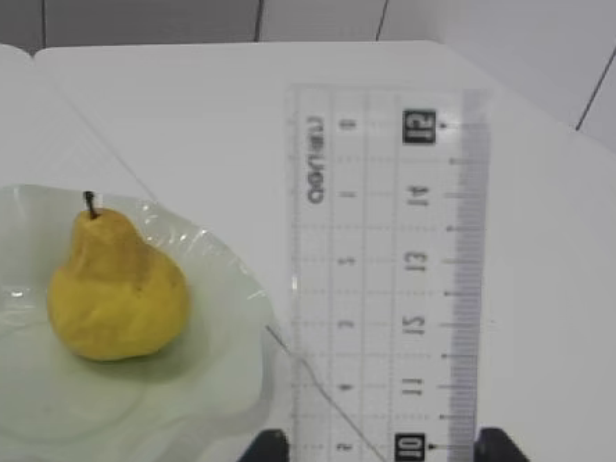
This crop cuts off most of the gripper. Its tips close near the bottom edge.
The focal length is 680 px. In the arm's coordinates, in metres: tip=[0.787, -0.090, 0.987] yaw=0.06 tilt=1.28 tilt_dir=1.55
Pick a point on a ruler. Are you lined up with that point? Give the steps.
Ruler: at (387, 165)
Spot straight below the gripper: (376, 450)
Error right in the image ≈ -0.012 m
Error up in the image ≈ 0.019 m
Image right, in the arm's axes = (cos(yaw), sin(yaw)) = (cos(0.06), sin(0.06)) = (0.998, 0.060)
Image up, in the arm's axes = (-sin(yaw), cos(yaw)) = (-0.060, 0.998)
Move = error right × image right + error up × image up = -0.012 × (0.998, 0.060) + 0.019 × (-0.060, 0.998) = (-0.013, 0.018) m
Goal = tip + move = (0.787, -0.090) + (-0.013, 0.018) = (0.774, -0.072) m
Distance to move = √((-0.013)² + 0.018²) = 0.022 m
Lined up (within 0.02 m)? 0.022 ≥ 0.02, so no
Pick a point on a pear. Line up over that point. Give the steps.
Pear: at (120, 294)
Spot straight below the gripper: (376, 450)
Error right in the image ≈ -0.088 m
Error up in the image ≈ 0.208 m
Image right, in the arm's axes = (cos(yaw), sin(yaw)) = (cos(0.06), sin(0.06)) = (0.998, 0.060)
Image up, in the arm's axes = (-sin(yaw), cos(yaw)) = (-0.060, 0.998)
Move = error right × image right + error up × image up = -0.088 × (0.998, 0.060) + 0.208 × (-0.060, 0.998) = (-0.100, 0.202) m
Goal = tip + move = (0.787, -0.090) + (-0.100, 0.202) = (0.687, 0.112) m
Distance to move = √((-0.100)² + 0.202²) = 0.225 m
Lined up already (within 0.02 m)? 0.225 ≥ 0.02, so no
